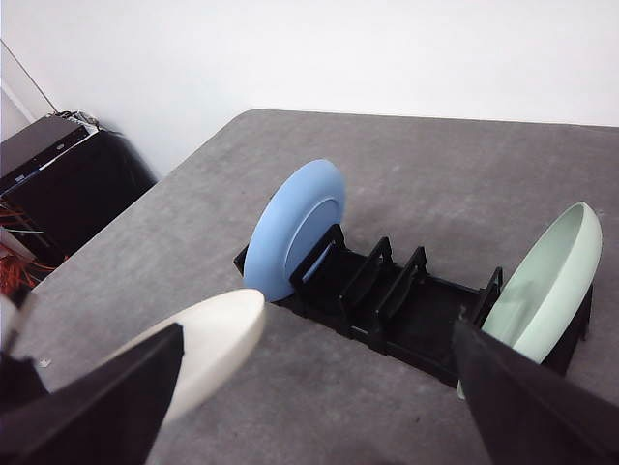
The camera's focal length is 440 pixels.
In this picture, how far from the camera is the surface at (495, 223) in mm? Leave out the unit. 600
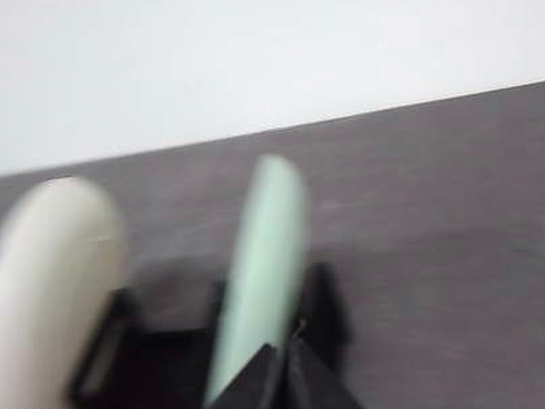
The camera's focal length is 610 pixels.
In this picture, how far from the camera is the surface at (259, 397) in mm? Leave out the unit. 98
